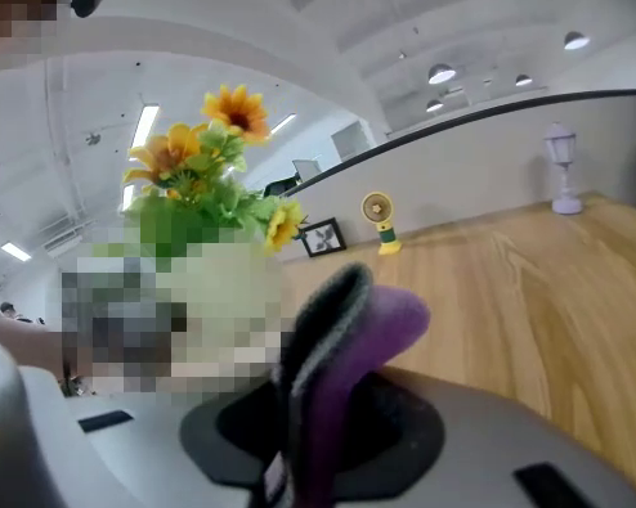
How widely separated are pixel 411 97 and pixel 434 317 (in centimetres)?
679.3

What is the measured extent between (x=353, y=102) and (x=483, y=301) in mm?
4013

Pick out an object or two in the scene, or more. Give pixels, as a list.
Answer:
- purple cloth (349, 349)

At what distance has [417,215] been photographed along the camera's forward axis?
507mm

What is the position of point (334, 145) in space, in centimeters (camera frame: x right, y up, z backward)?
(41.6, 278.2, -463.2)

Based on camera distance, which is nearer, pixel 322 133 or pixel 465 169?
pixel 465 169

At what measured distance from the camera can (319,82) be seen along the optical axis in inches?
77.93

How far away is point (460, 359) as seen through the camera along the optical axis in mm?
155

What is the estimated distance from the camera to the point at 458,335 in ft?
0.59

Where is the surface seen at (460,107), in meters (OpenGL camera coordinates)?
(4.035, 4.207, -4.044)

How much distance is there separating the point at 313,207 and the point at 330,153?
188.08 inches

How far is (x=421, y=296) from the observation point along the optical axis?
0.27 m

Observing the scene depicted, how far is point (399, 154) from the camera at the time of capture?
1.517 ft

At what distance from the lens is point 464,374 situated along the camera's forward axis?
0.14 m

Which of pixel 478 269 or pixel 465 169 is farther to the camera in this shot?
pixel 465 169

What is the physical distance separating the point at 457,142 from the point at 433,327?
1.483 ft

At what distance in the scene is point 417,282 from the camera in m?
0.31

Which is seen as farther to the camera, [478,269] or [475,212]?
[475,212]
